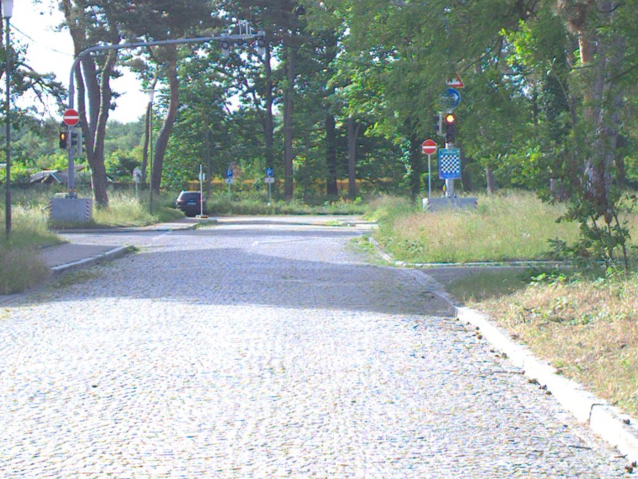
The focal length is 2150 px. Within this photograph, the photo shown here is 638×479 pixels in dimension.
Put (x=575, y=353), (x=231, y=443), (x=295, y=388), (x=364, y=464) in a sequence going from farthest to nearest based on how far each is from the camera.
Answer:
(x=575, y=353) → (x=295, y=388) → (x=231, y=443) → (x=364, y=464)

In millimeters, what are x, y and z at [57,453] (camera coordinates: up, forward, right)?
(-1197, 12119, -1474)

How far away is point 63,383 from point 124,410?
217 centimetres

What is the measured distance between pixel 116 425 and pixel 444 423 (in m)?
2.10

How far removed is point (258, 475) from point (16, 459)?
1.46 meters

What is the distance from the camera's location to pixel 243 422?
13.6 metres

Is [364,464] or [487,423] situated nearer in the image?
[364,464]

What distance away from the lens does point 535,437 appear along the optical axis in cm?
1331

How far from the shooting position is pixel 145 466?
455 inches

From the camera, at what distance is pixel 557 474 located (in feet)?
38.0

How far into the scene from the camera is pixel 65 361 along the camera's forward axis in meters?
18.3

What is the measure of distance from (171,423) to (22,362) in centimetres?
521

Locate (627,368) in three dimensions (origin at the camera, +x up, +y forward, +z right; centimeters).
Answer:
(-92, 1547, 221)

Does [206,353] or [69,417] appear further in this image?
[206,353]

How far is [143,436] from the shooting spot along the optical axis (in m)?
12.9

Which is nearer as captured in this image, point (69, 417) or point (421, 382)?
point (69, 417)

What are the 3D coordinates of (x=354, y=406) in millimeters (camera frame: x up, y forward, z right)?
(-1138, 14766, 244)

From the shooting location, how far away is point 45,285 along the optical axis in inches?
1287

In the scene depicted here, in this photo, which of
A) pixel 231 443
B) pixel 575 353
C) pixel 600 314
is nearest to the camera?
pixel 231 443

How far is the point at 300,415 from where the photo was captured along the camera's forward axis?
46.2ft

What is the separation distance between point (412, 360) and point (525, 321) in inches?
128

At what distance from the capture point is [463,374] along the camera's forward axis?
17.6 metres

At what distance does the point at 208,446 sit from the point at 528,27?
1824 cm
